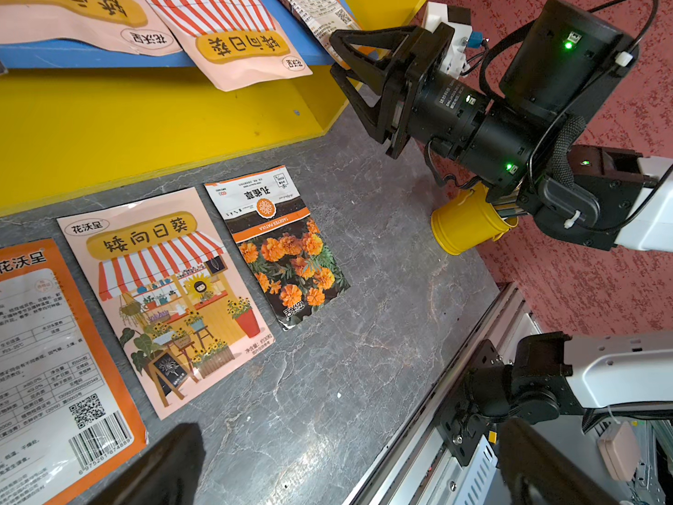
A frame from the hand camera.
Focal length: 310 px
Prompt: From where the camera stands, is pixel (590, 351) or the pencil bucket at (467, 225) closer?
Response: pixel (590, 351)

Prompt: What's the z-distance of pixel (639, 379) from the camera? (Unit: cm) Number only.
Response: 28.4

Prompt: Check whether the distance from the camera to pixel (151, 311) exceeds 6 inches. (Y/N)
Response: Y

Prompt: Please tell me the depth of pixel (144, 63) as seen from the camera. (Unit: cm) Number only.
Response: 20.4

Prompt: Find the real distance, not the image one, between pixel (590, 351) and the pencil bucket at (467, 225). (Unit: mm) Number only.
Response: 251

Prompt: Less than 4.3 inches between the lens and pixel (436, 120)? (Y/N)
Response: N

